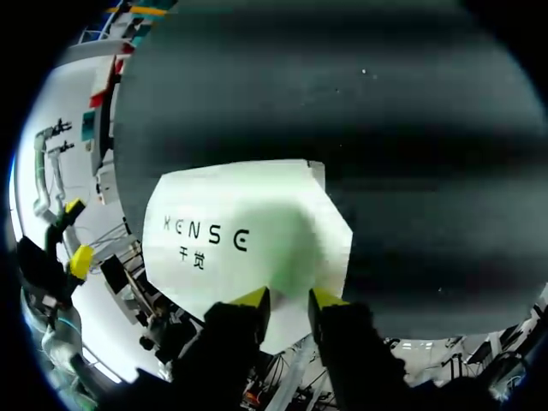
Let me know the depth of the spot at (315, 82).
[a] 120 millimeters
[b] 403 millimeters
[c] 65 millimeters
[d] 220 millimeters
a
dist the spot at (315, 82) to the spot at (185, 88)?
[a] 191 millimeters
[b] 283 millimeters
a
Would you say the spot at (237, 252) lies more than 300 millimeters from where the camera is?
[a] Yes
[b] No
b
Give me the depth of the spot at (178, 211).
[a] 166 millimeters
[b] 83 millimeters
a
